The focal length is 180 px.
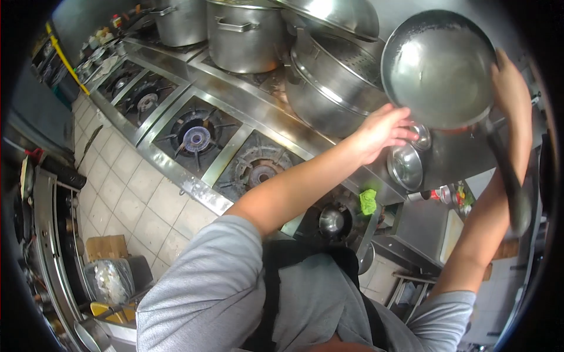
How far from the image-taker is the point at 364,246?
703mm

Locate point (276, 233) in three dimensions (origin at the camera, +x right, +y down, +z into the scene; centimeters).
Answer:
(-0.8, 21.2, 64.0)

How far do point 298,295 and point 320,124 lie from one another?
566 millimetres

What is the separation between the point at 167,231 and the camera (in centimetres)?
120.8

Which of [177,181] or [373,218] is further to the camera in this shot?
[373,218]

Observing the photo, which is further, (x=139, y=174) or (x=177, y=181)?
(x=139, y=174)

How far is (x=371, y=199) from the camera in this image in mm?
702

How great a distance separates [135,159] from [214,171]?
45.77 inches

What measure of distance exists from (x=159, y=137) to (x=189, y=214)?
2.675ft

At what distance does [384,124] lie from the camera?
243 mm

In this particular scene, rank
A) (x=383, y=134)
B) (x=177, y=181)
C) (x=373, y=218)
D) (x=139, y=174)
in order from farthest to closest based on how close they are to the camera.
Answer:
1. (x=139, y=174)
2. (x=373, y=218)
3. (x=177, y=181)
4. (x=383, y=134)

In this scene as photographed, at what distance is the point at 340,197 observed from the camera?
2.447ft

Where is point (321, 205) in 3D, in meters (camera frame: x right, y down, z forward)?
(0.179, 0.126, 0.740)

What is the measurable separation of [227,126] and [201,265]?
0.650 metres

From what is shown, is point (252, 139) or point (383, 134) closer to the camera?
point (383, 134)

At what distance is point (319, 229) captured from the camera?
72.9 cm

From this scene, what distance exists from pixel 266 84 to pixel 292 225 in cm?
55.7

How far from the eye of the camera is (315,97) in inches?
18.14

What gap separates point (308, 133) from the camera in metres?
0.652

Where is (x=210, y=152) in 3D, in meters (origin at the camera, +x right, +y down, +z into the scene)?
(-0.266, -0.088, 0.675)

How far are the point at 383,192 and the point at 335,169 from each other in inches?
24.67

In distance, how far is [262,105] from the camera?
2.313ft

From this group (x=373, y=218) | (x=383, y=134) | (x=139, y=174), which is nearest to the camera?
(x=383, y=134)
